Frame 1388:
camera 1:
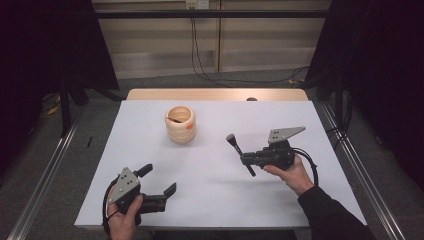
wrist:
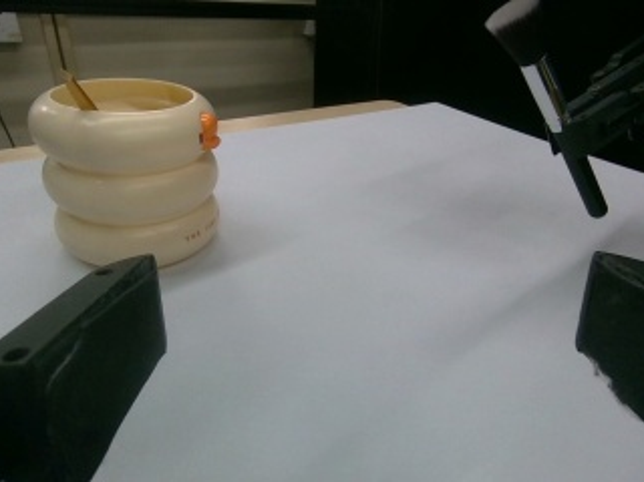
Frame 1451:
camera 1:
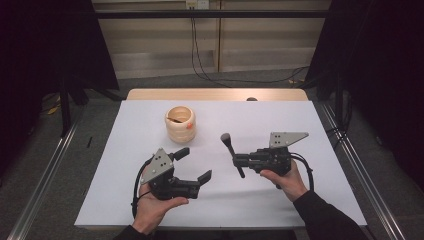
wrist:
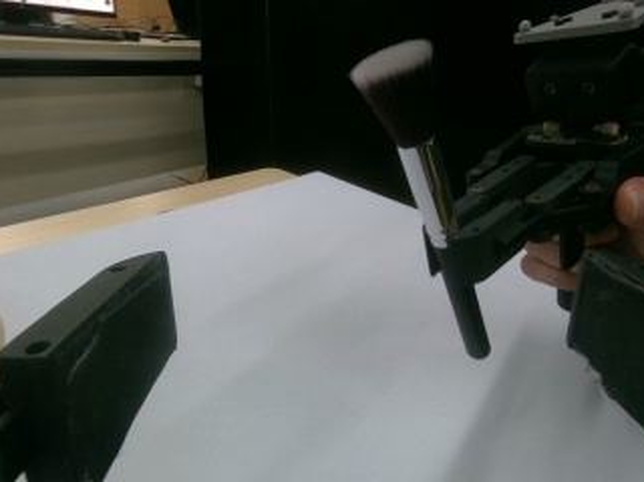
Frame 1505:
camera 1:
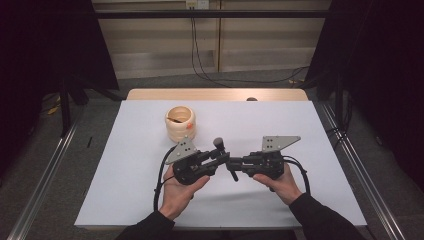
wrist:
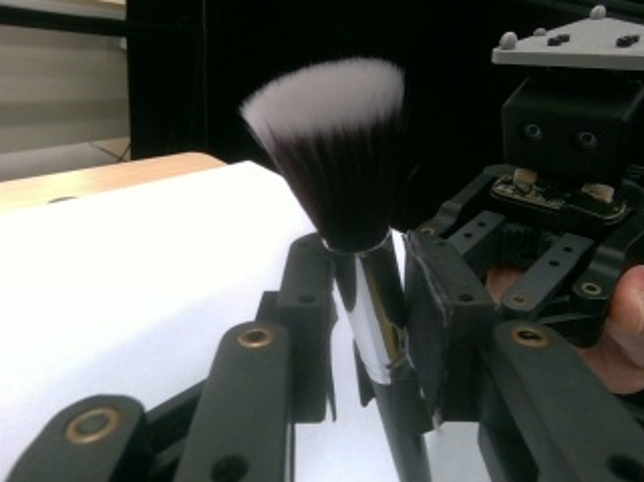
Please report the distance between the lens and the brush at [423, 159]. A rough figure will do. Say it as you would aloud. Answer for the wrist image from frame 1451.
fifteen centimetres
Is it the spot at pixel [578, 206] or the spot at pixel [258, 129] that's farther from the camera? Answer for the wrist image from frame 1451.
the spot at pixel [258, 129]
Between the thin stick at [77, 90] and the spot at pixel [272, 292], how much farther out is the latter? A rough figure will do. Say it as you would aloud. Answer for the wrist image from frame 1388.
five centimetres
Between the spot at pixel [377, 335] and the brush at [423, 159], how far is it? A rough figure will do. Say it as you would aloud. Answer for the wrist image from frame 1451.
twenty-two centimetres
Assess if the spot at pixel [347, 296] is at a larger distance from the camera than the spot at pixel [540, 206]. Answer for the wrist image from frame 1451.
yes
